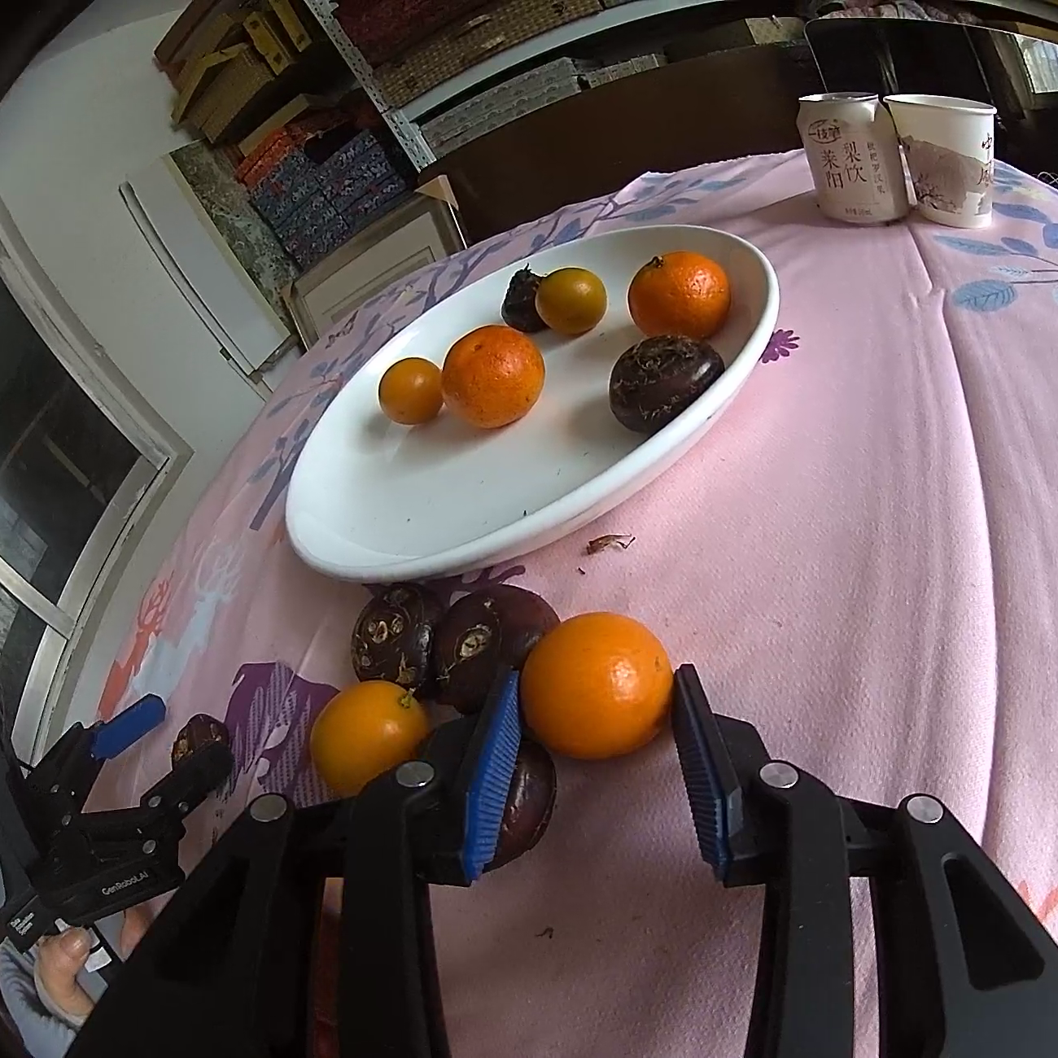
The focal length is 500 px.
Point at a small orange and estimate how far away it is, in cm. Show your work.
Pixel: (597, 677)
Edge pixels: (520, 685), (671, 685)
Apparent size = 671 - 520 = 151 px
Actual size ~ 3.5 cm
Depth = focal length * actual size / apparent size = 500 * 3.5 / 151 = 11.6 cm
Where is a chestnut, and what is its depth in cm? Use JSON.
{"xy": [489, 630], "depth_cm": 14.0}
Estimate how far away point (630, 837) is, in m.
0.110
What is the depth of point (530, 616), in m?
0.139
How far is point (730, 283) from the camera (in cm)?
19.3
